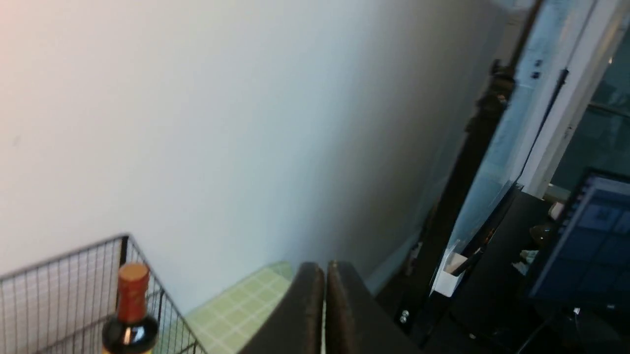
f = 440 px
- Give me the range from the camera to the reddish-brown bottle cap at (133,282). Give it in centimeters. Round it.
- approx. 48cm
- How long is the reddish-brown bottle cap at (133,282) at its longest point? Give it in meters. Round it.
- approx. 0.07m
